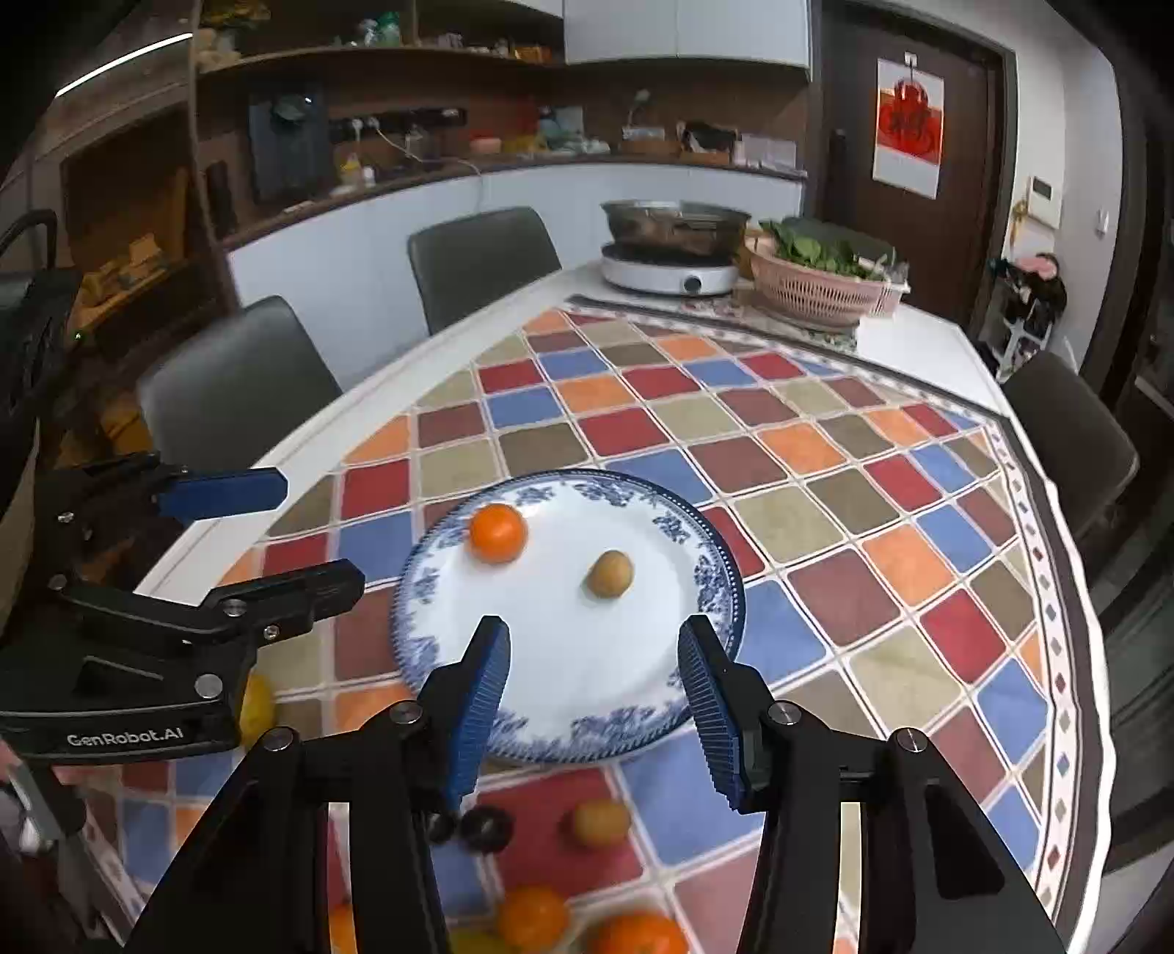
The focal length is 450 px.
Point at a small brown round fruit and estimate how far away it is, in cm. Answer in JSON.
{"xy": [613, 571], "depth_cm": 26.4}
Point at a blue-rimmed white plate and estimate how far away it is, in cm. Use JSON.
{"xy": [593, 687], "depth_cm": 23.4}
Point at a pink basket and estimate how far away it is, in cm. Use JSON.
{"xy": [821, 299], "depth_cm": 54.3}
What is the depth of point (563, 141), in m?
1.633
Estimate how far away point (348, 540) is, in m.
0.320
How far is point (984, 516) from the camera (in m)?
0.318
